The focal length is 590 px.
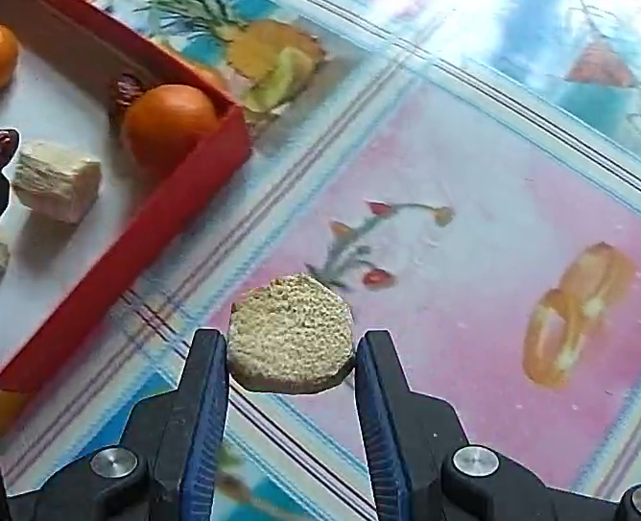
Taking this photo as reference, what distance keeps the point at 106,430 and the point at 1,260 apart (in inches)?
2.98

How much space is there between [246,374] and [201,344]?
11 mm

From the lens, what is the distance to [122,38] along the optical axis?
218 mm

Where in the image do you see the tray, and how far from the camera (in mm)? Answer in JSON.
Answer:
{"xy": [181, 182], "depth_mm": 188}

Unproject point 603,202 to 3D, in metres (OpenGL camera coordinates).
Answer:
(0.101, 0.018, -0.194)

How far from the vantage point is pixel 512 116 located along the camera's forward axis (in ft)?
0.692

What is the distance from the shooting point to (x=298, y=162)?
214mm

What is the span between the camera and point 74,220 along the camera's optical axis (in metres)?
0.200

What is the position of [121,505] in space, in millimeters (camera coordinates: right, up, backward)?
(-27, -35, -75)

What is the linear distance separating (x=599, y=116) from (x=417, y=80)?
7.4 centimetres

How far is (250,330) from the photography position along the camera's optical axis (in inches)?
4.79

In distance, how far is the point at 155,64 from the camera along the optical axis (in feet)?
0.695

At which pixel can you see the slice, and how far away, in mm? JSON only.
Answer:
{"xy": [292, 336], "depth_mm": 121}

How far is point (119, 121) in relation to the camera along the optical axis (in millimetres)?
210

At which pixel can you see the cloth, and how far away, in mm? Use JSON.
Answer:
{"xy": [565, 58], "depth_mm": 218}

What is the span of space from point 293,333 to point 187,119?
0.322 feet

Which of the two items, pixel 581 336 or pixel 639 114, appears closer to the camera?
pixel 581 336

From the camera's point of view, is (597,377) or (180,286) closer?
(597,377)

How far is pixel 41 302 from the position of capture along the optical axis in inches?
7.78

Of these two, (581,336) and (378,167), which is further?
(378,167)
